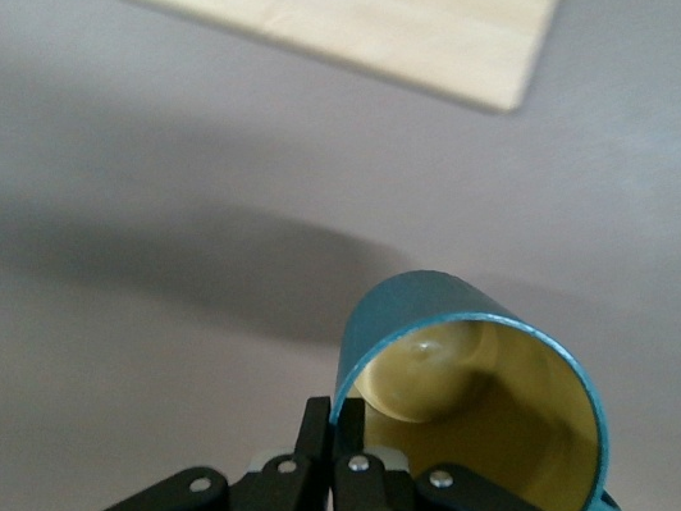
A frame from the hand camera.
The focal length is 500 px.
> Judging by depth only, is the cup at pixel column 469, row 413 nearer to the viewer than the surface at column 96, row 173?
Yes.
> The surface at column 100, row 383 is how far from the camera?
35.4 centimetres.
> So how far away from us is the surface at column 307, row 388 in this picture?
33.9 centimetres.
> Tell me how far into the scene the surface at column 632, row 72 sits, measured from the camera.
27.4 centimetres.
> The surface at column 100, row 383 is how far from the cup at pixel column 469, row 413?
26.4 centimetres.
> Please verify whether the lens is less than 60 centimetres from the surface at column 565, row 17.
Yes.
